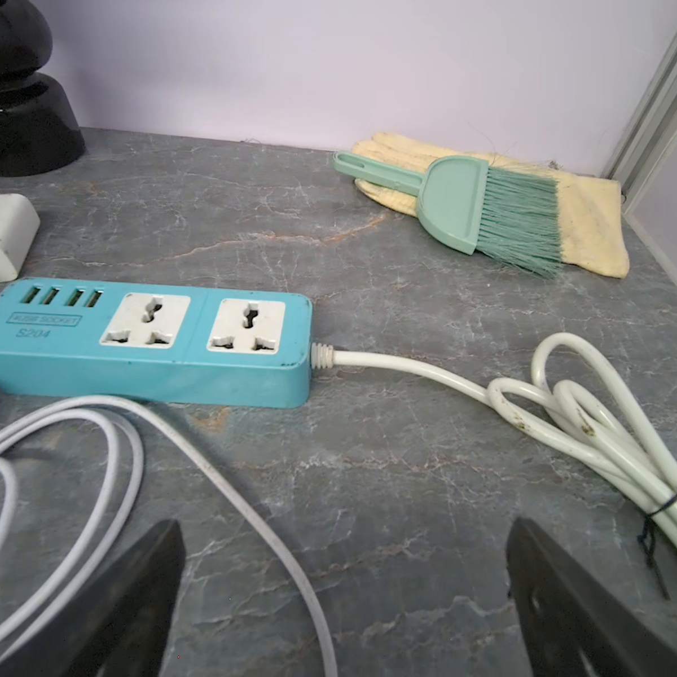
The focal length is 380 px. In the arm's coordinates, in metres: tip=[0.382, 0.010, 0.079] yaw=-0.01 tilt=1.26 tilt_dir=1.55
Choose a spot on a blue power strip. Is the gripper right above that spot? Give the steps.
Blue power strip: at (65, 337)
Where the gripper would land: (333, 612)
Offset right in the picture ≈ -0.129 m
Offset up in the picture ≈ 0.093 m
Picture right, in the arm's axes = (cos(yaw), sin(yaw)) = (cos(-0.01), sin(-0.01)) = (1.000, -0.010)
Picture up, in the arm's axes = (-sin(yaw), cos(yaw)) = (0.010, 1.000)
Move = offset right × picture right + offset up × picture up = -0.129 × (1.000, -0.010) + 0.093 × (0.010, 1.000) = (-0.128, 0.094) m
Target = tip + move = (0.382, 0.010) + (-0.128, 0.094) = (0.254, 0.104) m
Distance to move = √((-0.128)² + 0.094²) = 0.159 m
Lined up (within 0.02 m)? 0.159 ≥ 0.02, so no
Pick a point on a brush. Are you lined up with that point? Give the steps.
Brush: at (487, 207)
Where the gripper would land: (333, 612)
Offset right in the picture ≈ 0.118 m
Offset up in the picture ≈ 0.254 m
Picture right, in the arm's axes = (cos(yaw), sin(yaw)) = (cos(-0.01), sin(-0.01)) = (1.000, -0.010)
Picture up, in the arm's axes = (-sin(yaw), cos(yaw)) = (0.010, 1.000)
Move = offset right × picture right + offset up × picture up = 0.118 × (1.000, -0.010) + 0.254 × (0.010, 1.000) = (0.121, 0.253) m
Target = tip + move = (0.382, 0.010) + (0.121, 0.253) = (0.503, 0.263) m
Distance to move = √(0.121² + 0.253²) = 0.280 m
Lined up (within 0.02 m)? 0.280 ≥ 0.02, so no
